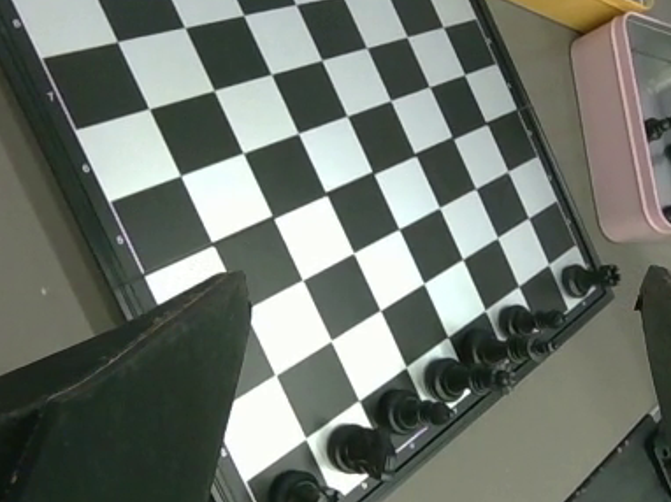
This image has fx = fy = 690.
fingertip distance (the black chessman at (301, 497)) (millimeters) = 216
approach-axis distance from fingertips to the black pawn at (578, 278) (millimeters) = 185
gripper lateral delta to the black pawn at (578, 278) (millimeters) = right: 95
the board at (285, 102) depth along approach from the gripper tips (millimeters) = 201
the board at (285, 102) left/right from fingers (millimeters) = left: 86
